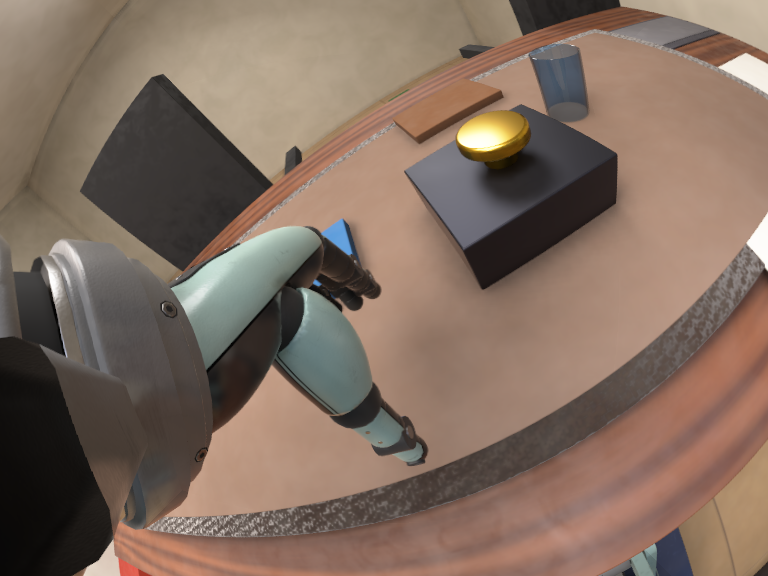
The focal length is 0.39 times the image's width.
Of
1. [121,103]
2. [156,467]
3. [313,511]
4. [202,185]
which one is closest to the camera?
[156,467]

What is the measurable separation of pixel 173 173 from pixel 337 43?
284.9 cm

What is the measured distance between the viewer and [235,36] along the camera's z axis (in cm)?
206.4

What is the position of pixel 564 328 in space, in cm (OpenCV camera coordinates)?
(14.2, 3.2, 20.5)

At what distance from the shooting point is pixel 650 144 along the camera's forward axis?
0.226 m

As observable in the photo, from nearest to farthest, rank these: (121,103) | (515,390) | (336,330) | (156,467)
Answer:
(156,467) < (336,330) < (515,390) < (121,103)

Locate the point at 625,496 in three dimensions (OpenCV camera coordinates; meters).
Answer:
(0.169, 0.146, 0.124)

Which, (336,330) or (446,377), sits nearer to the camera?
(336,330)

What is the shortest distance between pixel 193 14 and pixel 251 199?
120.92 inches

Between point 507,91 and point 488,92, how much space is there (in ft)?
0.139

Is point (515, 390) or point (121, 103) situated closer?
point (515, 390)

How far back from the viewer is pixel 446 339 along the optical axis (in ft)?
0.841

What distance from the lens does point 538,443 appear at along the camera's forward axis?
6.80 inches

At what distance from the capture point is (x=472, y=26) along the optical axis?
2498 millimetres

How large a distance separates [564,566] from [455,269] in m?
0.282

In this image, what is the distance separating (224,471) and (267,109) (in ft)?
11.591

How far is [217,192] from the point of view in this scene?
838 mm

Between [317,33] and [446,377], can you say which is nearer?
[446,377]

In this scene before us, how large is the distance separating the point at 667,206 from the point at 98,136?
15.127 feet

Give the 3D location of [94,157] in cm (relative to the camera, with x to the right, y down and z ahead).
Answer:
(-369.1, -166.4, 226.2)

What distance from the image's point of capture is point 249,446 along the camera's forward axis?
30.4 cm

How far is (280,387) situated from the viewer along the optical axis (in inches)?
12.96

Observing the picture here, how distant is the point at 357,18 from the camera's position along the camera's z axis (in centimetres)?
227.5
